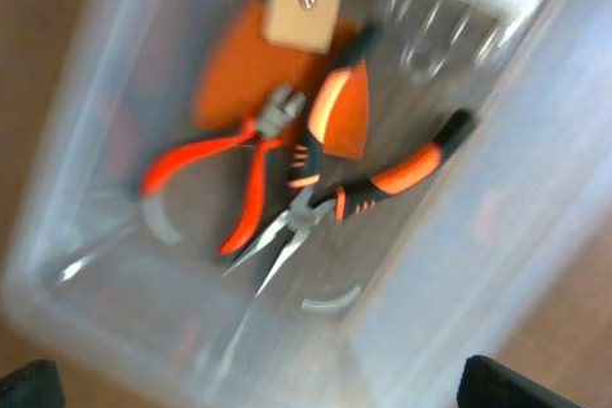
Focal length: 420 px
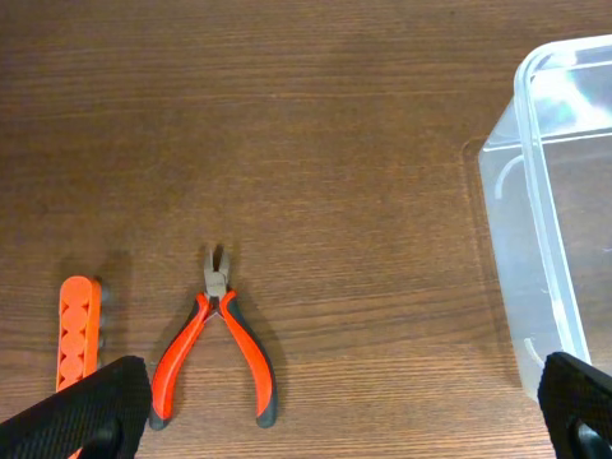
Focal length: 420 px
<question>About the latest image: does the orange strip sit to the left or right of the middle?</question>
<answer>left</answer>
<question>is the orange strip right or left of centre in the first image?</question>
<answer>right</answer>
